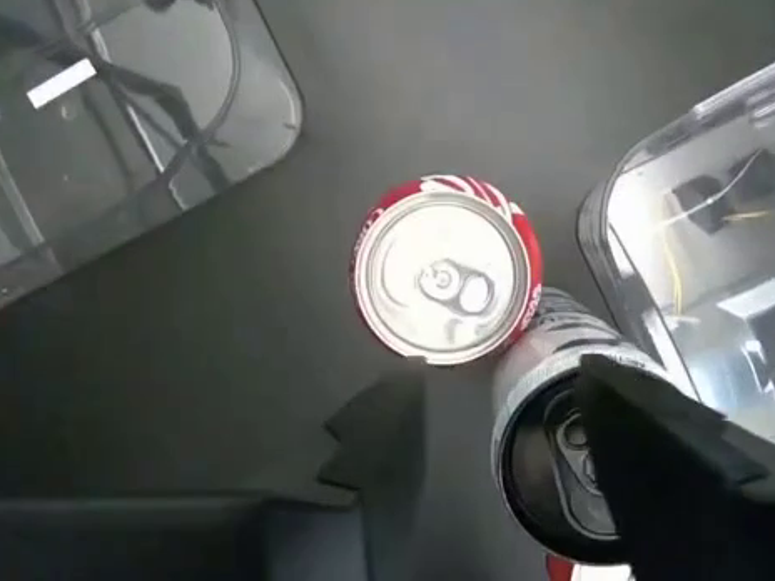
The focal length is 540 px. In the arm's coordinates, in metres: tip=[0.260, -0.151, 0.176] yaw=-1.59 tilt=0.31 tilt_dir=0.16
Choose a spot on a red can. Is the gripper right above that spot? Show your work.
Red can: at (448, 289)
Spot straight below the gripper: (494, 331)
Offset right in the picture ≈ -0.014 m
Offset up in the picture ≈ 0.013 m
Picture right, in the arm's axes = (cos(yaw), sin(yaw)) = (cos(-1.59), sin(-1.59)) = (-0.019, -1.000)
Picture up, in the arm's axes = (-sin(yaw), cos(yaw)) = (1.000, -0.019)
Move = offset right * picture right + offset up * picture up = -0.014 * (-0.019, -1.000) + 0.013 * (1.000, -0.019) = (0.013, 0.014) m
New position = tip + move = (0.260, -0.151) + (0.013, 0.014) = (0.273, -0.137) m
Length of the move = sqrt(0.013^2 + 0.014^2) = 0.019 m
Lined up (within 0.02 m)? 0.019 < 0.02, so yes
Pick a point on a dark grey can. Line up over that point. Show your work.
Dark grey can: at (540, 448)
Spot straight below the gripper: (494, 331)
Offset right in the picture ≈ 0.011 m
Offset up in the picture ≈ -0.026 m
Picture right, in the arm's axes = (cos(yaw), sin(yaw)) = (cos(-1.59), sin(-1.59)) = (-0.019, -1.000)
Picture up, in the arm's axes = (-sin(yaw), cos(yaw)) = (1.000, -0.019)
Move = offset right * picture right + offset up * picture up = 0.011 * (-0.019, -1.000) + (-0.026) * (1.000, -0.019) = (-0.026, -0.011) m
New position = tip + move = (0.260, -0.151) + (-0.026, -0.011) = (0.234, -0.162) m
Length of the move = sqrt((-0.026)^2 + (-0.011)^2) = 0.028 m
Lined up before moving (within 0.02 m)? 0.028 >= 0.02, so no
